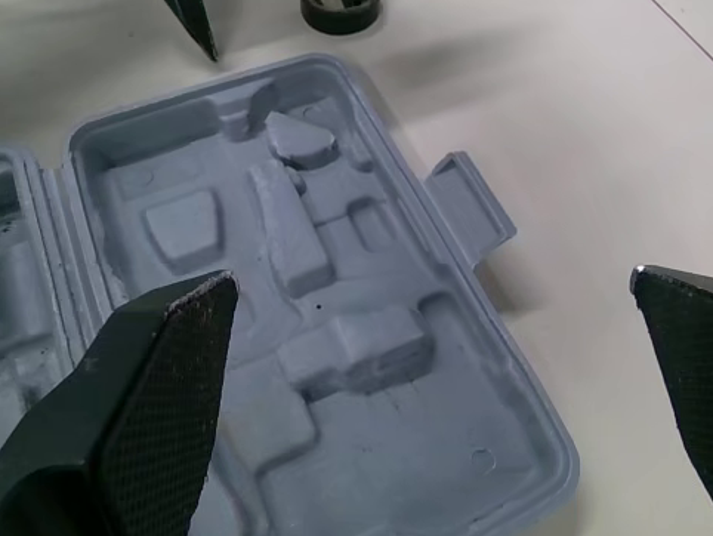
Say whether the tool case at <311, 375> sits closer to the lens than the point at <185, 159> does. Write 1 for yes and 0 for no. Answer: 1
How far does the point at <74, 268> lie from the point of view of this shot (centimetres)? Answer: 20.3
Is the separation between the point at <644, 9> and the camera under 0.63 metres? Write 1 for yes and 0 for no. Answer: 1
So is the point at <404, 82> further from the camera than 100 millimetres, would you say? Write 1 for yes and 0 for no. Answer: 1
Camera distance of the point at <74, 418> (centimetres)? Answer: 6.3
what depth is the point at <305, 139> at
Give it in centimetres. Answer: 23.9
